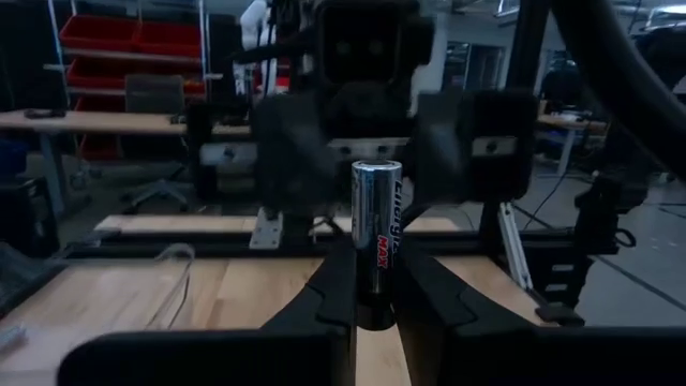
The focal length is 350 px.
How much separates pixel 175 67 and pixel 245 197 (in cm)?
389.9

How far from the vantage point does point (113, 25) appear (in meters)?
3.317

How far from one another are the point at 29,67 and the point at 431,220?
413.9 centimetres

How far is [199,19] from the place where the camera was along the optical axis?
3.432 meters

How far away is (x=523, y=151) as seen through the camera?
18.7 centimetres

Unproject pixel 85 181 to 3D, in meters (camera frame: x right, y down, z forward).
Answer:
(-2.378, -0.131, 3.141)

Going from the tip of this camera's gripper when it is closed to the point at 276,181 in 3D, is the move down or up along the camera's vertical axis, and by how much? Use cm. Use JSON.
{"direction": "up", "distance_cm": 2.6}

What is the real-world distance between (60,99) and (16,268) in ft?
12.284

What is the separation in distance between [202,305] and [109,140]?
3.413 meters

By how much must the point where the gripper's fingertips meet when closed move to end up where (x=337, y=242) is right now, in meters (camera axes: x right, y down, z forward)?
(-0.025, 0.067, 0.532)

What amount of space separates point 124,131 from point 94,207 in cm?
77.2

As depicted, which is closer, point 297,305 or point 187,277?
point 297,305

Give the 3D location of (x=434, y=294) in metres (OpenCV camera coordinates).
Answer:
(0.018, 0.020, 0.070)

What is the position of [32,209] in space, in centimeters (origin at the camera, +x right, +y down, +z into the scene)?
(-176.3, 7.7, 193.6)

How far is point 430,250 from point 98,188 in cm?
360.2

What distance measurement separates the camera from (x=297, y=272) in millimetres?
570

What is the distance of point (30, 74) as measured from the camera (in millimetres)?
3202

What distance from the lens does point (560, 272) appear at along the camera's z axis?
0.680m

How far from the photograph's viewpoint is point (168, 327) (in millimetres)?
429

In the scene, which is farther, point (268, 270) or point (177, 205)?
point (177, 205)

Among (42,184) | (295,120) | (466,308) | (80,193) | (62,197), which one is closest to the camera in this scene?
(466,308)

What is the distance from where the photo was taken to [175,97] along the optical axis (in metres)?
3.348

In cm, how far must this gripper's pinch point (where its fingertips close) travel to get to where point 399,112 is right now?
10.5

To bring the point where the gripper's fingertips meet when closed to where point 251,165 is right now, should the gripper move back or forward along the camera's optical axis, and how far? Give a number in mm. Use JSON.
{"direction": "forward", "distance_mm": 72}

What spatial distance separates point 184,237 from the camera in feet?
2.089

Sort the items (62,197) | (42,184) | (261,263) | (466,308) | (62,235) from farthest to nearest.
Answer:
(62,197) > (62,235) > (42,184) > (261,263) > (466,308)

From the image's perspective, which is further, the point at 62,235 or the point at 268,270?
the point at 62,235
